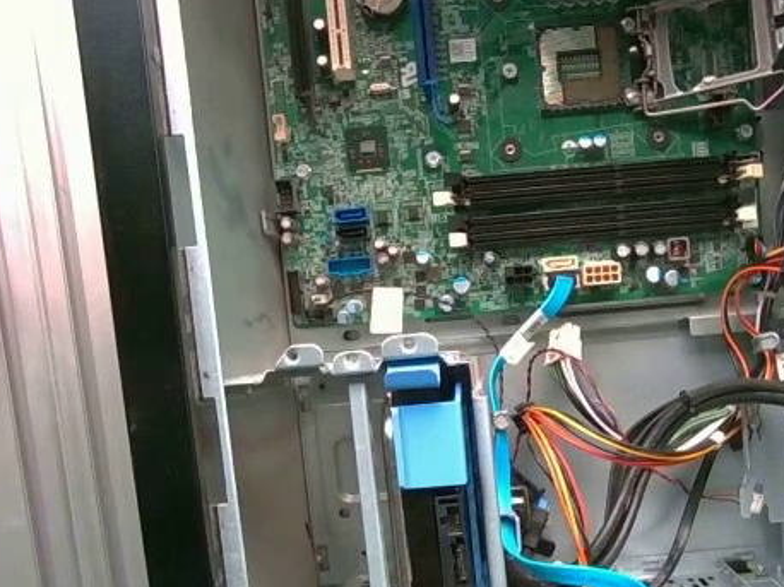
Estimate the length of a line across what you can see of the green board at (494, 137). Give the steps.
Actual size ≈ 24.3 cm
Opposite edges: (275, 158), (749, 114)
Apparent size = √((749 - 275)² + (158 - 114)²) = 476 px
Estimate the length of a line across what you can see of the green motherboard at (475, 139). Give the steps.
Actual size ≈ 24.7 cm
Opposite edges: (272, 150), (754, 124)
Apparent size = √((754 - 272)² + (150 - 124)²) = 483 px
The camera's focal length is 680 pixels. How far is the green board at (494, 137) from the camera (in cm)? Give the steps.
Distance = focal length · actual size / apparent size = 680 · 24.3 / 476 = 34.7 cm
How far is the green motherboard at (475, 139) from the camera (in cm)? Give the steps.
Distance = focal length · actual size / apparent size = 680 · 24.7 / 483 = 34.8 cm
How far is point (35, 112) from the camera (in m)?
0.361
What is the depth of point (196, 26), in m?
0.265
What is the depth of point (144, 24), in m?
0.188
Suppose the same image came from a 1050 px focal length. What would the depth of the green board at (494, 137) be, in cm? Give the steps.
Distance = focal length · actual size / apparent size = 1050 · 24.3 / 476 = 53.6 cm
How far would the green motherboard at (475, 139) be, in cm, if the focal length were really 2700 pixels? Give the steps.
Distance = focal length · actual size / apparent size = 2700 · 24.7 / 483 = 138.1 cm
